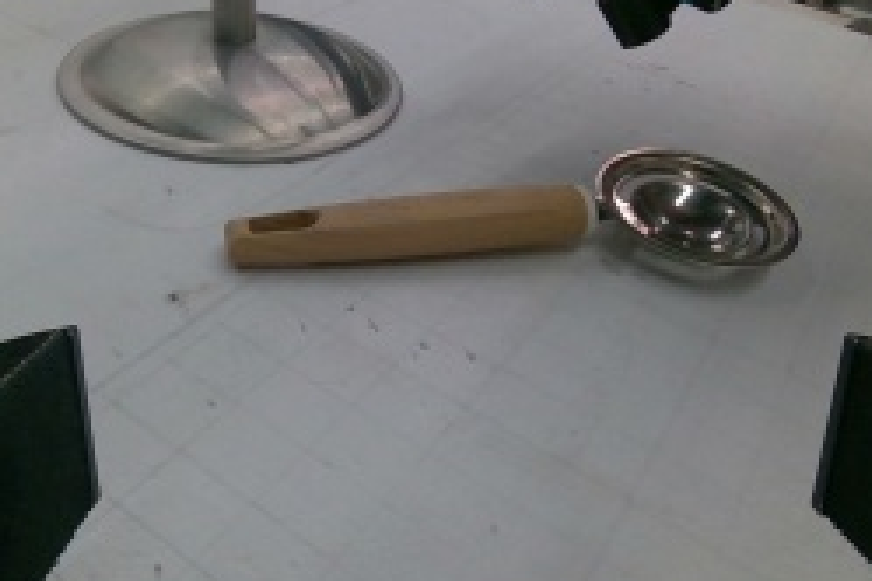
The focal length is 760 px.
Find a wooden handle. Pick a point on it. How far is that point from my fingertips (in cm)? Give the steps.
Where the fingertips would meet: pixel (443, 369), depth: about 11.4 cm
Wooden handle: pixel (509, 218), depth: about 25.3 cm
Forward = object depth - fingertip depth = 25.3 - 11.4 = 13.9 cm
Right of the fingertips: about 3.4 cm
Down from the fingertips: about -4.1 cm
Distance = sqrt(forward^2 + right^2 + down^2) = sqrt(13.9^2 + 3.4^2 + (-4.1)^2) = 14.9 cm
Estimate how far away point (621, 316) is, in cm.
24.6
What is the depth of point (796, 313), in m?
0.26
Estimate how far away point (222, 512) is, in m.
0.17
